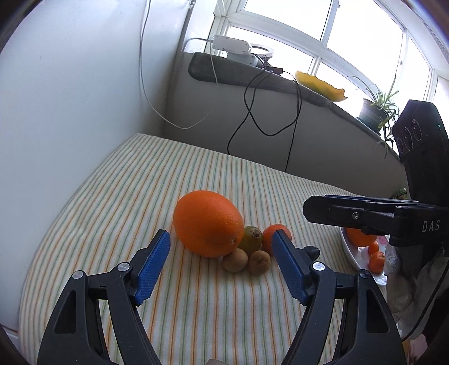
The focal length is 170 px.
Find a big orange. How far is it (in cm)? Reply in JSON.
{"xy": [208, 223], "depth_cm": 14.1}
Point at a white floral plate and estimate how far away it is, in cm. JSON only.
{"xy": [357, 255], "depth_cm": 21.0}
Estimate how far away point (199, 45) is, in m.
0.397
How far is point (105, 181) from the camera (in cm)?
20.2
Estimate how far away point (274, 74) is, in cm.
39.0
